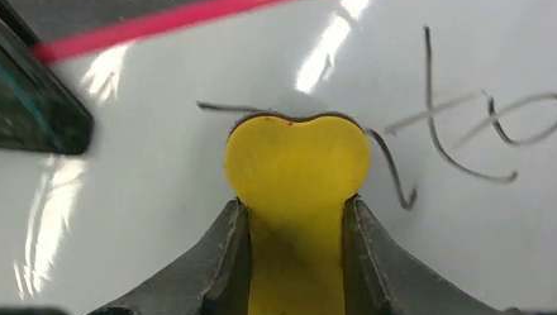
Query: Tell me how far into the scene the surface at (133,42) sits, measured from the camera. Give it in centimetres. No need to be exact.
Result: 17cm or so.
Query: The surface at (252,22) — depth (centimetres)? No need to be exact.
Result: Its depth is about 17cm.
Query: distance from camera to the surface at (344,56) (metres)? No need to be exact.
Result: 0.18m, roughly.
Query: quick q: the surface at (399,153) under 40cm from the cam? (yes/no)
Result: yes
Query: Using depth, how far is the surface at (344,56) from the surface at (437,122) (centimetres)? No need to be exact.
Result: Best guess: 4cm.
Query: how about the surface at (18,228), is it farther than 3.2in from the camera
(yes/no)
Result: yes
